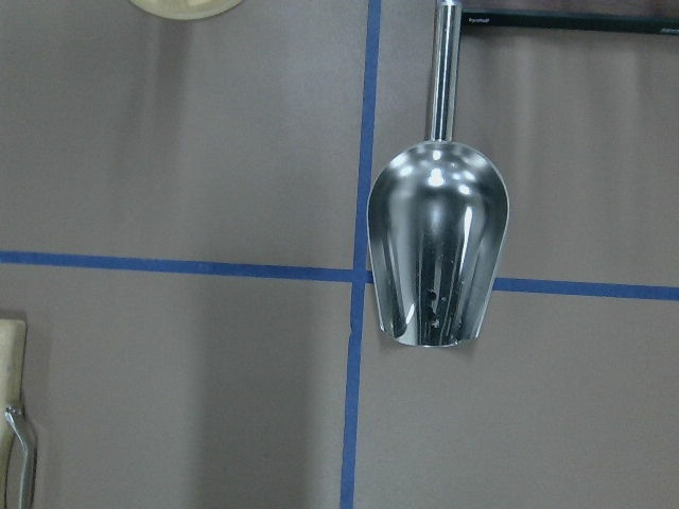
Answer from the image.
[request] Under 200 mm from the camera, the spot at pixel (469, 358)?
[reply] No
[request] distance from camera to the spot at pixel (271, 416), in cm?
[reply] 37.4 cm
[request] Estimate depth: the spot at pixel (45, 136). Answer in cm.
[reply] 40.0 cm
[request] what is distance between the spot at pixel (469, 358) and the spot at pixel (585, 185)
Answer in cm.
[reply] 15.9 cm
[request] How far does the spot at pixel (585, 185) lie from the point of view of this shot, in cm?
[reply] 37.4 cm
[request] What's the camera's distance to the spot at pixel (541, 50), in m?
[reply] 0.383 m
